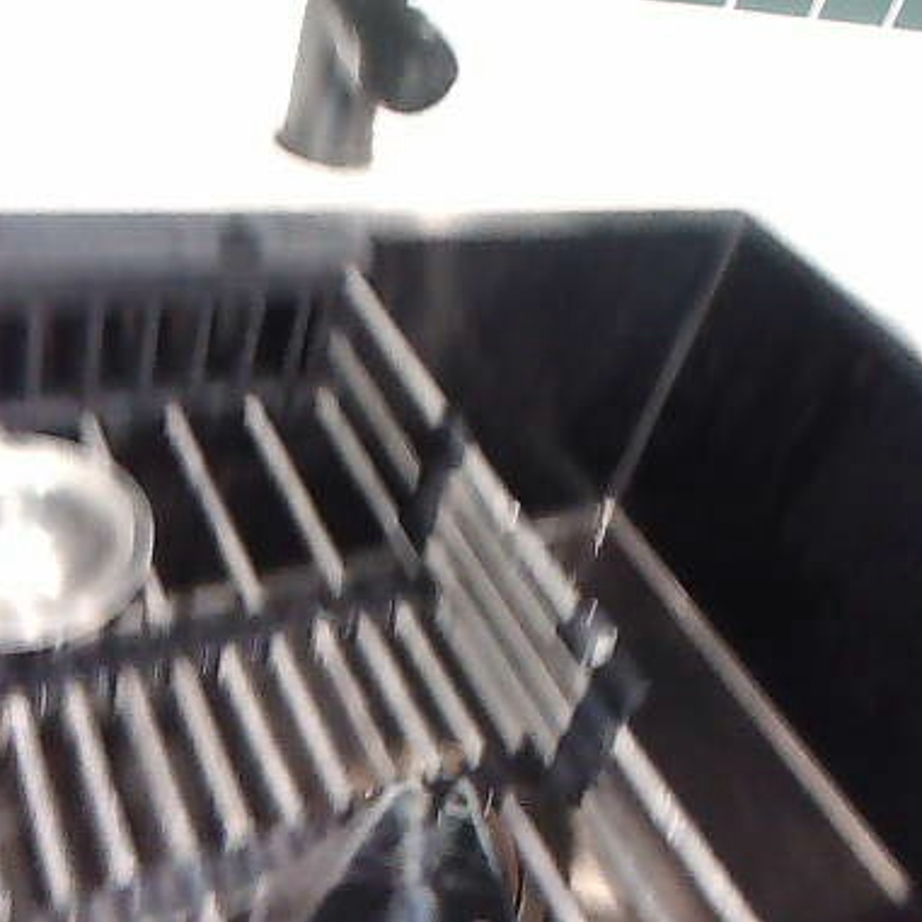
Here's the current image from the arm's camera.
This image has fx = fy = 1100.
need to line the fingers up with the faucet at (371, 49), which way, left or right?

left

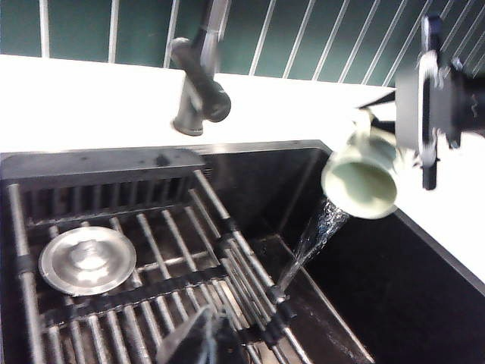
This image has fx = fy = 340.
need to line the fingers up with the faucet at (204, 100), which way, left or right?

left

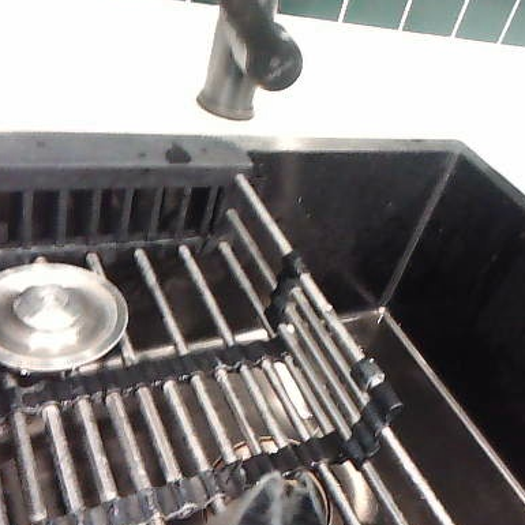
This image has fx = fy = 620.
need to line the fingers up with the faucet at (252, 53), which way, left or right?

left

